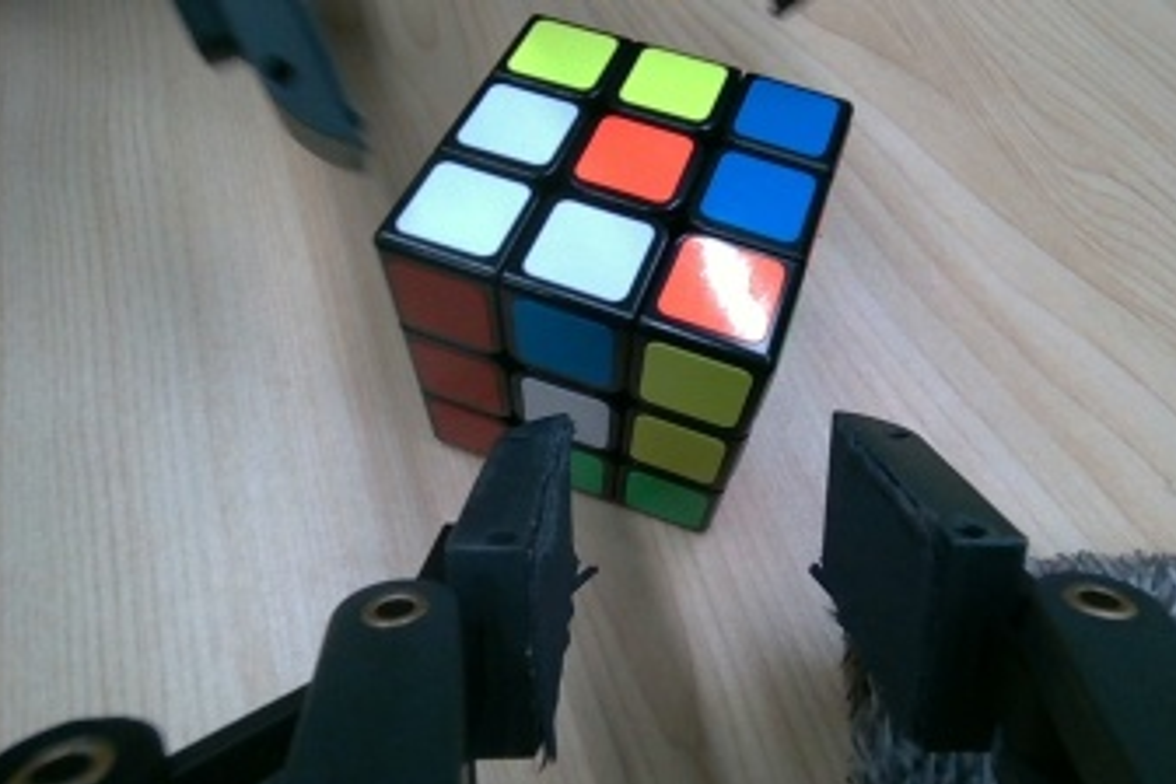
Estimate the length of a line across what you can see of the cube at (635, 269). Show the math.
Actual size ≈ 4.6 cm
Opposite edges: (405, 192), (790, 321)
Size in pixels = √((790 − 405)² + (321 − 192)²) = 406 px
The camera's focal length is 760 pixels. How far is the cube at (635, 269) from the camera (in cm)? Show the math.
Depth = focal length × actual size / size in pixels = 760 × 4.6 / 406 = 8.6 cm
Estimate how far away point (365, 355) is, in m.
0.157
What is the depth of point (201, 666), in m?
0.124
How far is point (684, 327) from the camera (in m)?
0.081
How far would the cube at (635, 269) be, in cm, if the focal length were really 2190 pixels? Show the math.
Depth = focal length × actual size / size in pixels = 2190 × 4.6 / 406 = 24.8 cm
